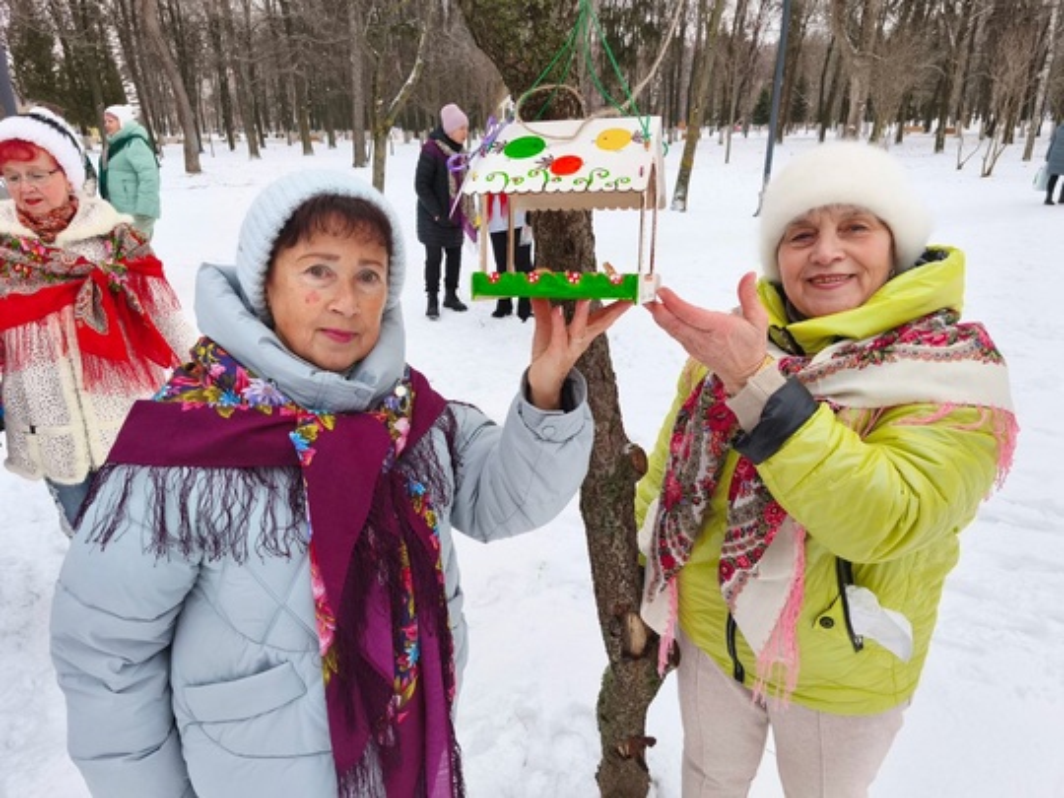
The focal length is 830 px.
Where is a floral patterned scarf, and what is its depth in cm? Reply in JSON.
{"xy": [747, 493], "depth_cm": 128.1}
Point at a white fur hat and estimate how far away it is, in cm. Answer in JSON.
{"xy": [844, 188], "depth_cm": 128.8}
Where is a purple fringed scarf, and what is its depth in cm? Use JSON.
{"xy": [341, 548], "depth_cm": 113.9}
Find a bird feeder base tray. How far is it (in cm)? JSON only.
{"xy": [564, 286], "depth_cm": 121.4}
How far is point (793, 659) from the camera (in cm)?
129.1
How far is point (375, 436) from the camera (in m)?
1.185
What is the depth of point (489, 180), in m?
1.296
